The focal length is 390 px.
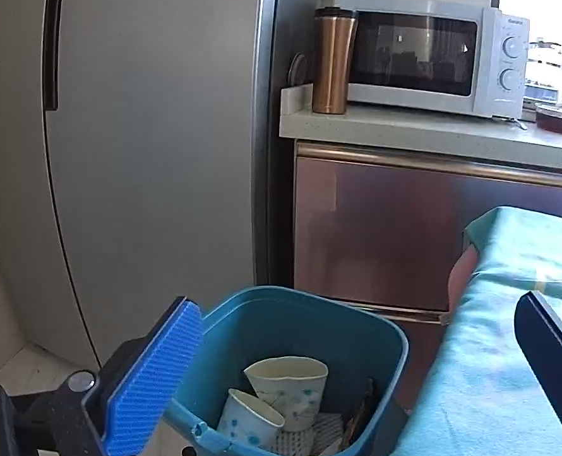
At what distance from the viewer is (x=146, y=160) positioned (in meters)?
0.695

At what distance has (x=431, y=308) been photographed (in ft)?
2.460

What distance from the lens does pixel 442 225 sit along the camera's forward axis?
0.674 m

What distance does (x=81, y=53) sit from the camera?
25.81 inches

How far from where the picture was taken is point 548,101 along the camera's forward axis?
86.3 centimetres

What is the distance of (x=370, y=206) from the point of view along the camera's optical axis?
70.1 cm

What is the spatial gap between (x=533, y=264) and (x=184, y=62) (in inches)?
23.29

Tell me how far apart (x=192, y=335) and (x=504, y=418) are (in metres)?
0.193

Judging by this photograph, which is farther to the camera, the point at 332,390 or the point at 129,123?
the point at 129,123

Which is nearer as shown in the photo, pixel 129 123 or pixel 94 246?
pixel 129 123

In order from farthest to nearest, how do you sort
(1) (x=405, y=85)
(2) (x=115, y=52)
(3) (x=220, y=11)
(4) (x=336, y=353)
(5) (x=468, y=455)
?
(1) (x=405, y=85)
(2) (x=115, y=52)
(3) (x=220, y=11)
(4) (x=336, y=353)
(5) (x=468, y=455)

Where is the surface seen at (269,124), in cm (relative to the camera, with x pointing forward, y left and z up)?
(67.0, 2.2, 18.1)

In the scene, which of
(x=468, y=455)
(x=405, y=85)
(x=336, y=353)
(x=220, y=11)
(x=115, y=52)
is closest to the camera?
(x=468, y=455)

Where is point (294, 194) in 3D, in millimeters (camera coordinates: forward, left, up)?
(739, -26, 63)

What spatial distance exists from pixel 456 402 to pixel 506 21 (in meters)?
0.806

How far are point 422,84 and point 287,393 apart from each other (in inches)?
26.73

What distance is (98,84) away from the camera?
0.667m

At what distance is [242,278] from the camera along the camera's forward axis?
2.407 ft

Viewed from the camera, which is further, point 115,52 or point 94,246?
point 94,246

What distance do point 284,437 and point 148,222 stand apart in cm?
49.9

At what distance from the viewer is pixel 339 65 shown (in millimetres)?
676

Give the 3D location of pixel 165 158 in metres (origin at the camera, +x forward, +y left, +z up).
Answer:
(0.680, 0.214, 0.120)

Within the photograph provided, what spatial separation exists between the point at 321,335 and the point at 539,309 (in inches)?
13.23
